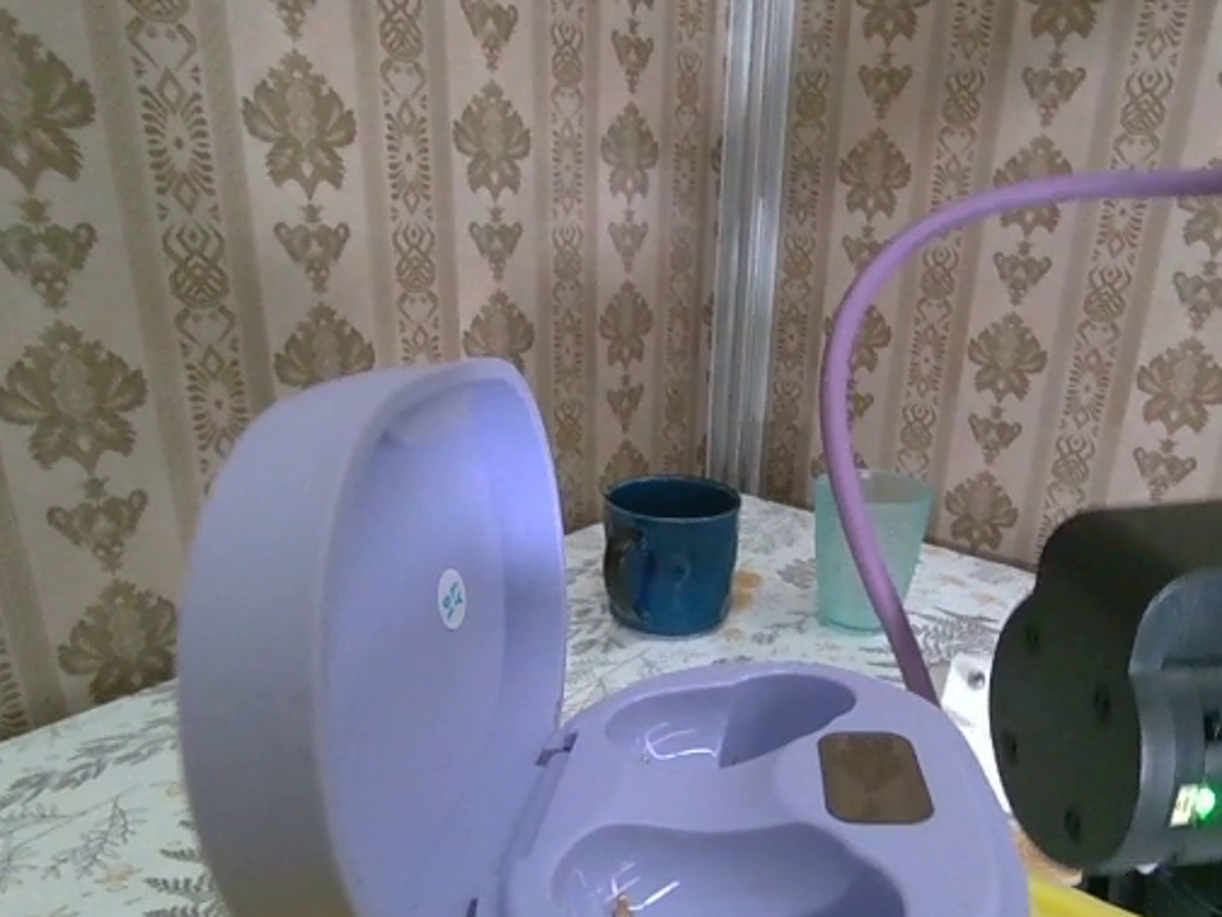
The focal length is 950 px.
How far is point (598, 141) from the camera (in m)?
0.716
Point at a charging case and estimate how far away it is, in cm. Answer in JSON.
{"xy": [693, 915], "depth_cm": 7.0}
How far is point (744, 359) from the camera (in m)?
0.909
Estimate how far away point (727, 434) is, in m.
0.940
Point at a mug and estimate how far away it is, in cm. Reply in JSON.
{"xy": [671, 552], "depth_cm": 58.6}
